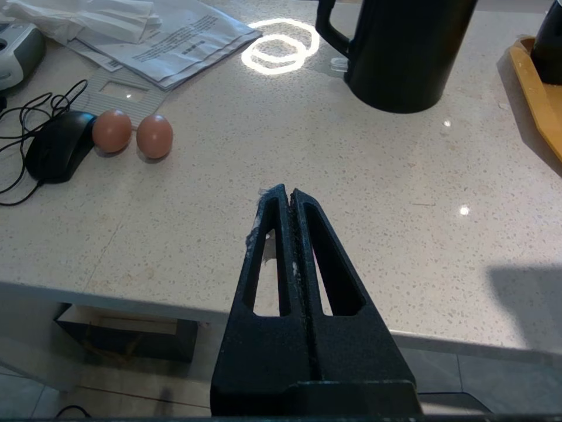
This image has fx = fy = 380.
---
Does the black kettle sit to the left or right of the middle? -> right
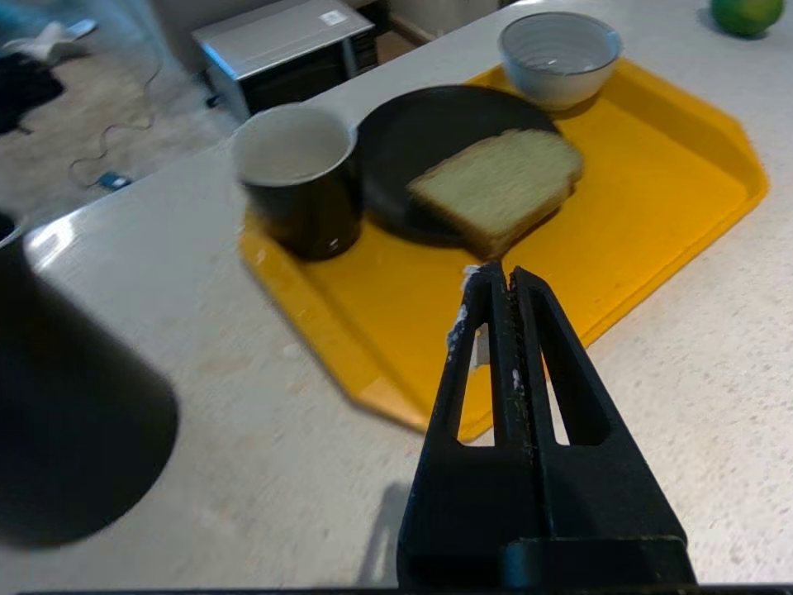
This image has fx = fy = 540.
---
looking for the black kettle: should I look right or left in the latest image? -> left
